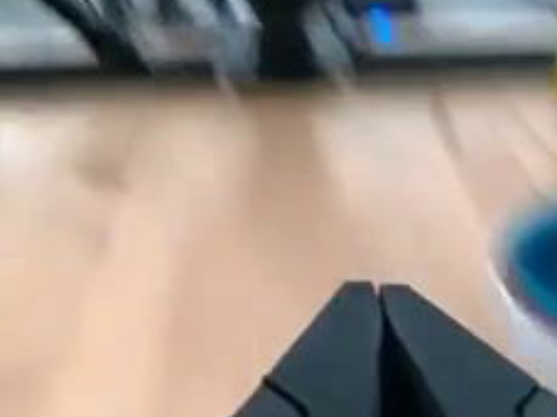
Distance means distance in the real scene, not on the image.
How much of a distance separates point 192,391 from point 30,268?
0.508 ft

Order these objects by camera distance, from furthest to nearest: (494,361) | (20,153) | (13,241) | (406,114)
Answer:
(406,114), (20,153), (13,241), (494,361)

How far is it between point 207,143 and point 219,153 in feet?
0.083

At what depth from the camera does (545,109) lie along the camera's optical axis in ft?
2.217

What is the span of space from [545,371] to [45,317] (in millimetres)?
251

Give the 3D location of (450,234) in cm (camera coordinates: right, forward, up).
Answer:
(10.6, 48.8, -1.5)

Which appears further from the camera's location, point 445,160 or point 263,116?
point 263,116

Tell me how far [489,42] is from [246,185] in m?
0.354

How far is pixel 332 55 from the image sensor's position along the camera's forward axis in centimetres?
74.8

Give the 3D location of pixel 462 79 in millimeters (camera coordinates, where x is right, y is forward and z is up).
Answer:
(176, 749, 123)

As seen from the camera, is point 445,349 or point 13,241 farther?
point 13,241

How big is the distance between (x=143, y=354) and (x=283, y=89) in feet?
1.314

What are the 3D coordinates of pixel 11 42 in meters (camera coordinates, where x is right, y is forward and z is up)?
(-0.267, 0.805, 0.167)

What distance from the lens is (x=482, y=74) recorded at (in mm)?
754

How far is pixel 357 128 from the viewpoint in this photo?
647 millimetres

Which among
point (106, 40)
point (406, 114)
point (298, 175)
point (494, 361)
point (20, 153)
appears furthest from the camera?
point (106, 40)

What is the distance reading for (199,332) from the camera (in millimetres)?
405

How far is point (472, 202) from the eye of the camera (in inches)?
20.62

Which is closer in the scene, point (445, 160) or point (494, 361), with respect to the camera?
point (494, 361)

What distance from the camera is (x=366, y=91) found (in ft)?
2.386

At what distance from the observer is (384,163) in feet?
1.920

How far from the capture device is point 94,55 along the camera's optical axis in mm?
758

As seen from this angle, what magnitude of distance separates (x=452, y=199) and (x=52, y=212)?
264 millimetres
